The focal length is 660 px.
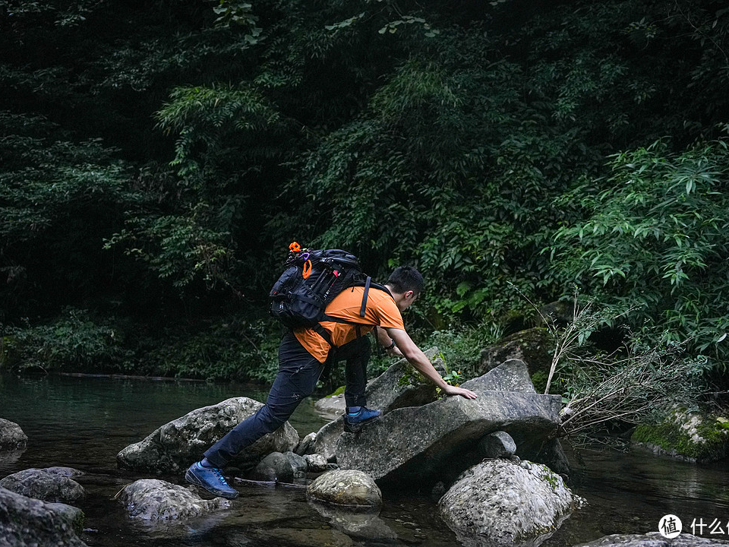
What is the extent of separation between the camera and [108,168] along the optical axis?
49.3 ft

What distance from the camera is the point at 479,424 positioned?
15.4 ft

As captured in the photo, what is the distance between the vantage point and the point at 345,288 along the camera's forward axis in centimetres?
471

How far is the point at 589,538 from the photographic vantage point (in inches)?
158

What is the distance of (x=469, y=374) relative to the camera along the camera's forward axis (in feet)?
30.9

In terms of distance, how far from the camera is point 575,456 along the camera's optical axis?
6507 mm

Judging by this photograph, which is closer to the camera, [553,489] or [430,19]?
[553,489]

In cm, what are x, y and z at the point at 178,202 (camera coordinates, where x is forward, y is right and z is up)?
(1578, -443, 169)

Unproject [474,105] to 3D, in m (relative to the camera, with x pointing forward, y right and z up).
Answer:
(12.53, 2.11, 3.21)

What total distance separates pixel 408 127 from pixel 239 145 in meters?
4.62

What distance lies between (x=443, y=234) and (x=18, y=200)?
9.74 metres

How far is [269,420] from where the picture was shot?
183 inches

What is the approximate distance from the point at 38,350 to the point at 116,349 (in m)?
1.58

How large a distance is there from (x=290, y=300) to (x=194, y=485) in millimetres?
1532

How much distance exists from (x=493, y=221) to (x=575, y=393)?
17.7ft

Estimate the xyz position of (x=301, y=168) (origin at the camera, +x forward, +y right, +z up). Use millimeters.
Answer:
(14859, -1425, 2366)

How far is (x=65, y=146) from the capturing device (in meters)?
15.5

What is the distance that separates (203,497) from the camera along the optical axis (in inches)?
179

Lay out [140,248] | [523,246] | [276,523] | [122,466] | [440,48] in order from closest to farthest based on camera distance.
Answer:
[276,523] < [122,466] < [523,246] < [440,48] < [140,248]

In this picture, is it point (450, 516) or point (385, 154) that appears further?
point (385, 154)

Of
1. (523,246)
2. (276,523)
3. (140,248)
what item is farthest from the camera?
(140,248)

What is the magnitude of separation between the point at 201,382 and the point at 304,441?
8330mm

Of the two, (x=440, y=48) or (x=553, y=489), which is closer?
(x=553, y=489)
